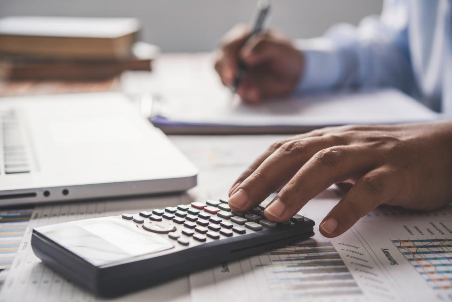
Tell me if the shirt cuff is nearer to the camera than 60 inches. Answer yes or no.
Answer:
Yes
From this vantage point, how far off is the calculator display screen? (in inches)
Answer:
It's 13.8 inches away.
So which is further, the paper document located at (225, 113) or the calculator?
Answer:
I'd go with the paper document.
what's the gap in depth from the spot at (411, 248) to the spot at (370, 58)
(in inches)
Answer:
Estimated 18.0 inches.
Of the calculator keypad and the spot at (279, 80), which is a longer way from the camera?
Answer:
The spot at (279, 80) is further away.
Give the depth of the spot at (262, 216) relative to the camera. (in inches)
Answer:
The spot at (262, 216) sits about 15.2 inches away.
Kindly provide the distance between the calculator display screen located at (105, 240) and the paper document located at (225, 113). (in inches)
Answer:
Around 13.3 inches.
